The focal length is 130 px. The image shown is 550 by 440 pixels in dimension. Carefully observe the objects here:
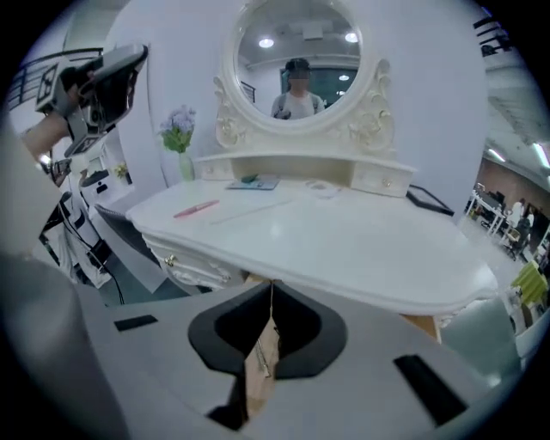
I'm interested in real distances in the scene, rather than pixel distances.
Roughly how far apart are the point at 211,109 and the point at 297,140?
419mm

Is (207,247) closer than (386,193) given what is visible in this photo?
Yes

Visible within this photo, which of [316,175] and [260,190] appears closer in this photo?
[260,190]

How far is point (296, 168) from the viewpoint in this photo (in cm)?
43.2

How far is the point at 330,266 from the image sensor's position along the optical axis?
0.451 ft

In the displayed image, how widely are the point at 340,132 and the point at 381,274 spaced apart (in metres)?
0.412

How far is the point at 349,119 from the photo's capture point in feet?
1.021

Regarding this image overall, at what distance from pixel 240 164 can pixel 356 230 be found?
0.419 metres

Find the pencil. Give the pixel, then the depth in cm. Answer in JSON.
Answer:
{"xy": [196, 210], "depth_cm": 26.8}

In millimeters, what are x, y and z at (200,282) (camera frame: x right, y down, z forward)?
(-206, 172, 297)

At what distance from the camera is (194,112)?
0.381 meters

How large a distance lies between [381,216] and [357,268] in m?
0.154

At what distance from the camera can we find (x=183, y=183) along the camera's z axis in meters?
0.493

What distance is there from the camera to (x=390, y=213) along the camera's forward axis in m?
0.222

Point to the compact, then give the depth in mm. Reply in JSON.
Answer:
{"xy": [253, 180], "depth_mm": 398}

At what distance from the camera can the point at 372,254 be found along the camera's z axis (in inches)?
5.67

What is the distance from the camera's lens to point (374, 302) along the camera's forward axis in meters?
0.099

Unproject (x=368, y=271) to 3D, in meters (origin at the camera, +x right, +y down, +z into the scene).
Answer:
(0.105, 0.061, 0.126)

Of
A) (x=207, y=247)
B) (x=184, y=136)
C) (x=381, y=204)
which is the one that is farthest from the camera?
(x=184, y=136)
